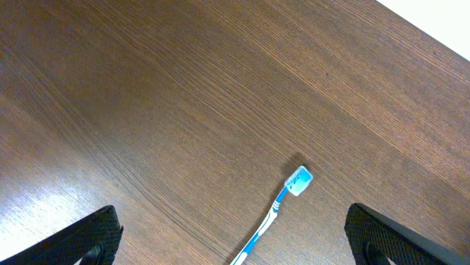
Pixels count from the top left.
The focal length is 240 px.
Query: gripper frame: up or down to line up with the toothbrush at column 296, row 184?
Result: Down.
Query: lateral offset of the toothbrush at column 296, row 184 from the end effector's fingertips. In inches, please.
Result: Right 3.2 inches.
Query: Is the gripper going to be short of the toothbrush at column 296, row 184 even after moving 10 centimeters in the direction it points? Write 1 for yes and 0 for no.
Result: 1
